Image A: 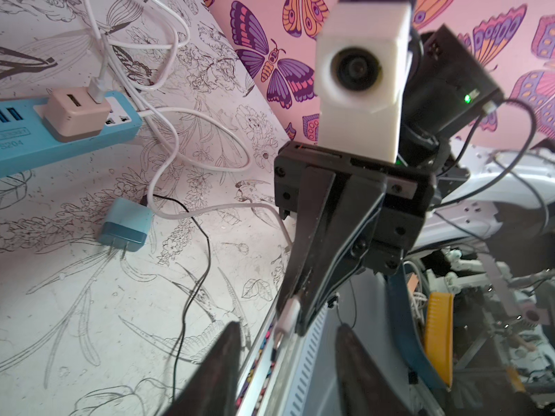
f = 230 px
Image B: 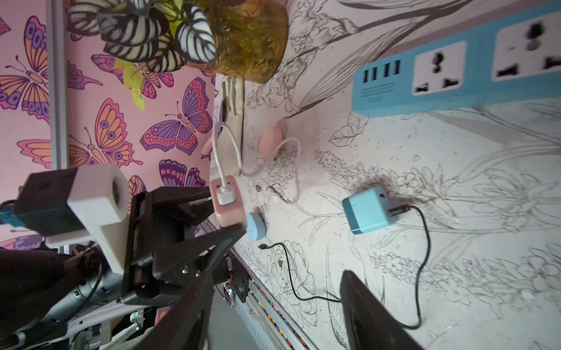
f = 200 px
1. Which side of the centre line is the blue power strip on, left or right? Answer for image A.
left
